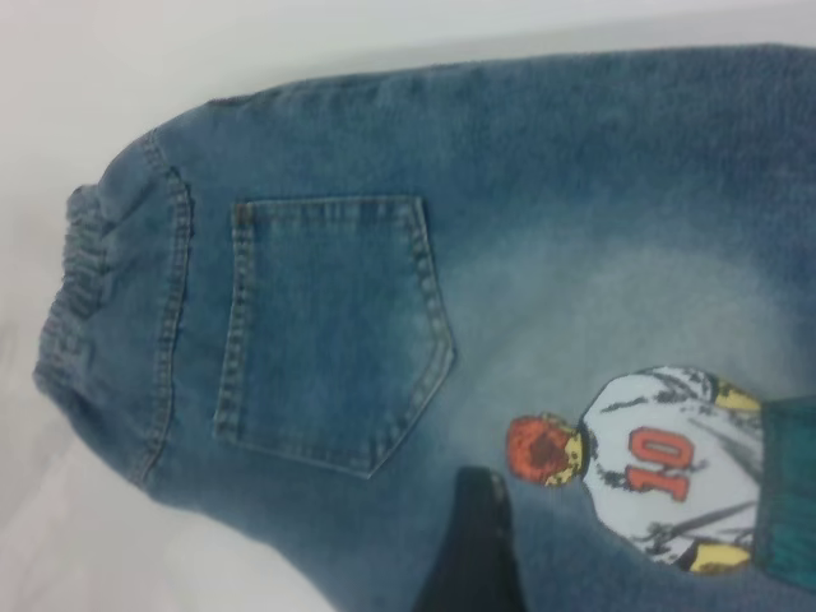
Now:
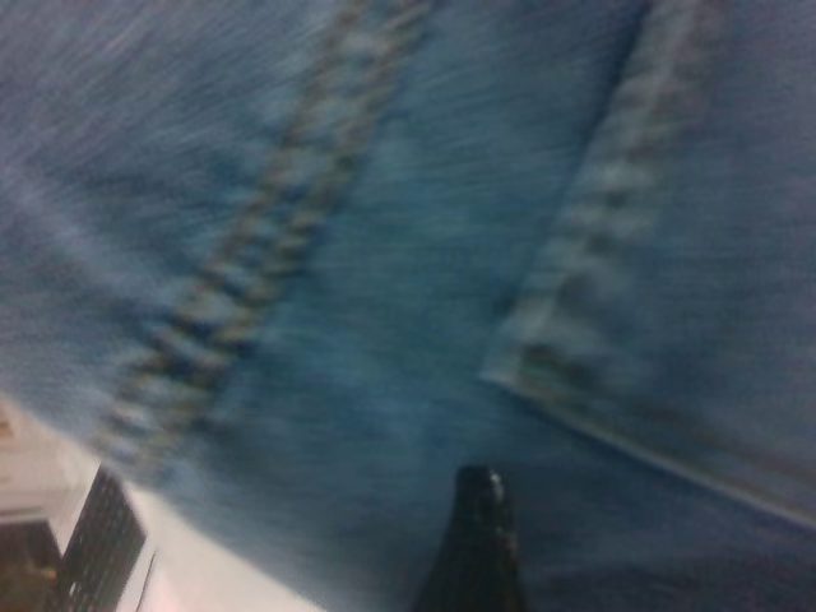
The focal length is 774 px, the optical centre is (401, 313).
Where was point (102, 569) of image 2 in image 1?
out of view
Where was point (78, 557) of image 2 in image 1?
out of view
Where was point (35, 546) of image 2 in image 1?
out of view
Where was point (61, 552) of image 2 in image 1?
out of view
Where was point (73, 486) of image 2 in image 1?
out of view
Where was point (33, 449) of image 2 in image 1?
out of view
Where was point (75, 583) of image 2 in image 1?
out of view
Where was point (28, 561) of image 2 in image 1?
out of view
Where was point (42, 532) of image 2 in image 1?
out of view
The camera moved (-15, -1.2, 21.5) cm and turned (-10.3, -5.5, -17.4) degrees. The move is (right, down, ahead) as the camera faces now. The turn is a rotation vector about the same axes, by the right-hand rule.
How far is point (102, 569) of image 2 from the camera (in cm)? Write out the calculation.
In image 1: out of view, so can't triangulate
Depth by eye: about 103.6 cm
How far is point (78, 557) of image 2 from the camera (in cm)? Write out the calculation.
In image 1: out of view, so can't triangulate
Depth by eye: about 107.9 cm
